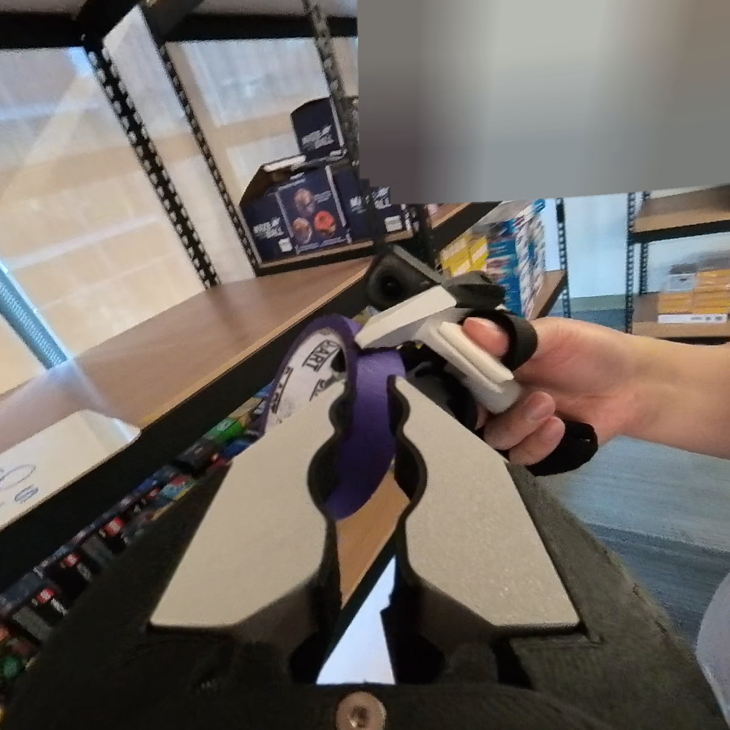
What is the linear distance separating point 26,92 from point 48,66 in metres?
0.078

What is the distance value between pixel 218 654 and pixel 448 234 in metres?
1.111

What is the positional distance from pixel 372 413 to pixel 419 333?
5.3 centimetres

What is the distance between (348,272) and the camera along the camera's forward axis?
0.865 m

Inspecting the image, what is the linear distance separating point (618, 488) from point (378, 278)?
1728 millimetres

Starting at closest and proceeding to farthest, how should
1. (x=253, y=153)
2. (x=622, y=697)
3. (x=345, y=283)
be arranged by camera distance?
(x=622, y=697) < (x=345, y=283) < (x=253, y=153)

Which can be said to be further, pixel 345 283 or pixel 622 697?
pixel 345 283

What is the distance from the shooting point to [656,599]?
3.966 ft

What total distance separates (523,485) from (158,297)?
48.12 inches

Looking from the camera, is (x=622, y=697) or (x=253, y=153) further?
(x=253, y=153)

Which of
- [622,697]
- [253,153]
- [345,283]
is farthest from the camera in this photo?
[253,153]

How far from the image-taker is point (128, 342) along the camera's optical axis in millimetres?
931

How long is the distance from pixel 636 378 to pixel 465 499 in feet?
0.702

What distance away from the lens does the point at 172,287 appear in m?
1.183

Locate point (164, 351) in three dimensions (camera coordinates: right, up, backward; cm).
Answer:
(-35.5, 1.9, -77.8)

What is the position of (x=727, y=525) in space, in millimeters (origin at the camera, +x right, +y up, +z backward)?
(1219, -540, -1354)

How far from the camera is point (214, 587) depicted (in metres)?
0.066

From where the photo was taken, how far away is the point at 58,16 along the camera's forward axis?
0.997m

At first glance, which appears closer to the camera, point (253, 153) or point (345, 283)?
point (345, 283)

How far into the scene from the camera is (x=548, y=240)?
2974mm

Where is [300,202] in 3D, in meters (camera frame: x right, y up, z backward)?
(-0.165, 0.415, -1.188)

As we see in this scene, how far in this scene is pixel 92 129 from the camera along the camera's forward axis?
3.451 ft

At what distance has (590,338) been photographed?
230mm
